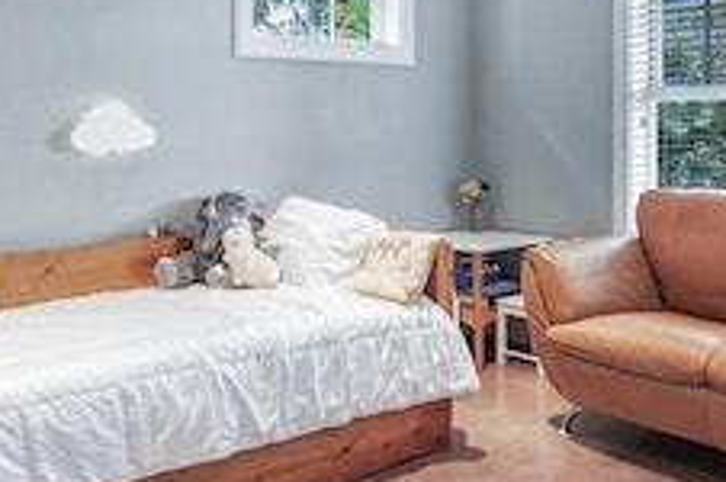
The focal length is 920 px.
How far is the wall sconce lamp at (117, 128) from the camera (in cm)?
348.8
